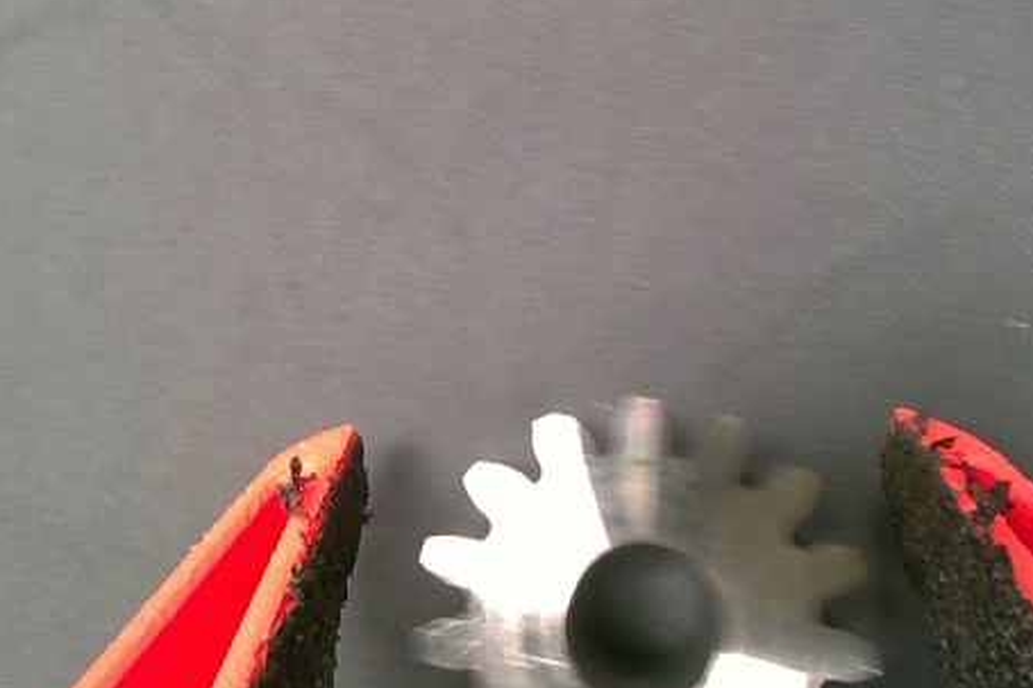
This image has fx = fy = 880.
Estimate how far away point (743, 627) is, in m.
0.081
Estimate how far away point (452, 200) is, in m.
0.113
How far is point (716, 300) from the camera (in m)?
0.107
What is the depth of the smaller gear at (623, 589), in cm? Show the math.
Physical size ≈ 3.8 cm
Edges: (466, 589), (845, 589)
Size in the image = 845 − 466 = 379 px
Distance from the camera = focal length × physical size / size in the image = 880 × 3.8 / 379 = 8.8 cm
